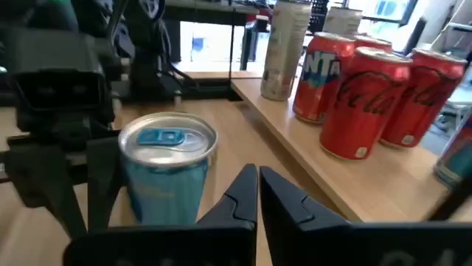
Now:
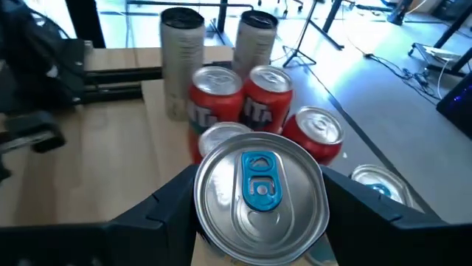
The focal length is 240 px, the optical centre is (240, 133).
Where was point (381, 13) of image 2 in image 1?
hidden
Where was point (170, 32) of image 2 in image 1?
[290, 7]
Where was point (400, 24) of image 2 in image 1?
hidden
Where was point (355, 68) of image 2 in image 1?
hidden
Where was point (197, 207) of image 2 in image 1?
moved
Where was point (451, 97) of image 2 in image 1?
out of view
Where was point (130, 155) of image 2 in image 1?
[233, 132]
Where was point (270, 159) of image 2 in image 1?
moved
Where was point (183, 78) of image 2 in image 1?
[290, 52]
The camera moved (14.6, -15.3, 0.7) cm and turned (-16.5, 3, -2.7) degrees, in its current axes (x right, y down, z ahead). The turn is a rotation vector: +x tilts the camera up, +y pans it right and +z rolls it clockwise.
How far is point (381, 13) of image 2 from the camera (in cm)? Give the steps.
Match in image 1: hidden, so can't triangulate
Depth ≈ 387.4 cm
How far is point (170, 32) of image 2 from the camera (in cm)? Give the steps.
Match in image 1: (290, 7)
Lens distortion: small
With the camera's turn undone = (290, 7) rotated by (16.5, -3, 2.7) degrees = (296, -95)
Disparity in y = -95 − 32 = -127 px
Pixels from centre = -95 − 133 = -228 px
Depth = (focal length × move down − pixels from centre × move ahead) / disparity = (240 × (-15.3) − (-228) × 0.7) / (-127) = (-3672 − (-159.6)) / (-127) = -3512.4 / (-127) = 27.7 cm
